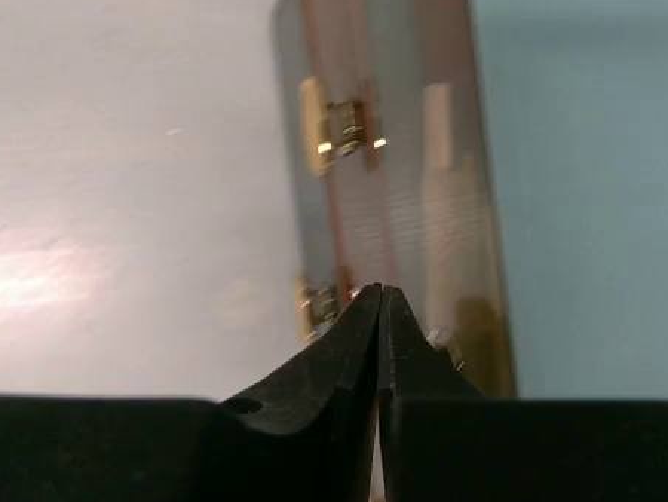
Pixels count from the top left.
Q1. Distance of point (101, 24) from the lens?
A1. around 31.9 cm

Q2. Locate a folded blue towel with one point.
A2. no folded blue towel in view

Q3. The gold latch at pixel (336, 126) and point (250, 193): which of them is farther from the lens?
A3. point (250, 193)

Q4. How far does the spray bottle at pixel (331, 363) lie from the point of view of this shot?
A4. spray bottle not visible

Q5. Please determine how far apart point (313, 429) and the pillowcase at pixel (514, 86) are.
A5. no pillowcase visible

